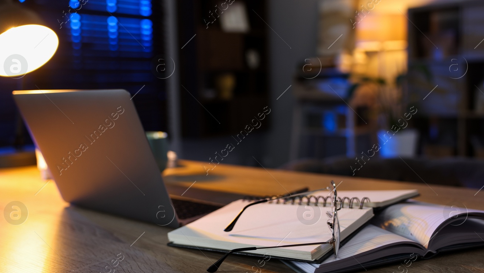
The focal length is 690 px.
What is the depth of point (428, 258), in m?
0.778
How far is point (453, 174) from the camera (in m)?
1.342
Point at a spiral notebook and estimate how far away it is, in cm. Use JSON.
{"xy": [284, 224], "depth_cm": 83.0}
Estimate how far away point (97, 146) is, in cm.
90.2
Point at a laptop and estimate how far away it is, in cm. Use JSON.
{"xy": [103, 155], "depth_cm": 90.2}
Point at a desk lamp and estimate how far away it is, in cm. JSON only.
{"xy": [12, 58], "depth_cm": 127.5}
